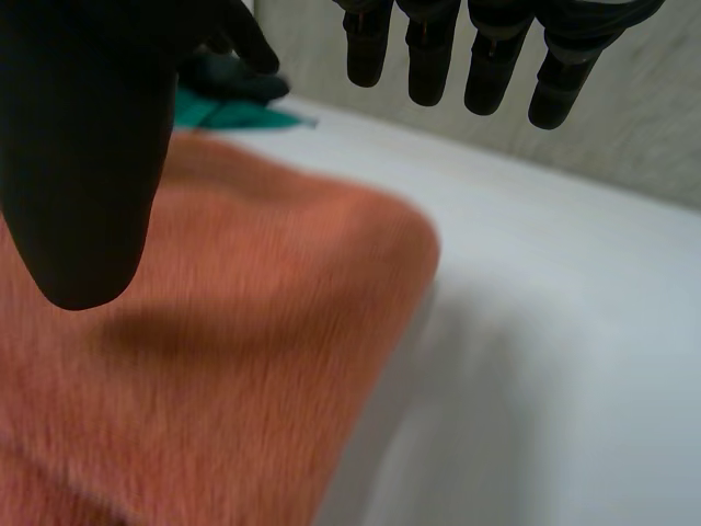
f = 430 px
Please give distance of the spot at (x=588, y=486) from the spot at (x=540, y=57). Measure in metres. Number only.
0.551

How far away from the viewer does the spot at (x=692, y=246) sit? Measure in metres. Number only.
0.388

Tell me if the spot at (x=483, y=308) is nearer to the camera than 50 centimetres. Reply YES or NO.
YES.

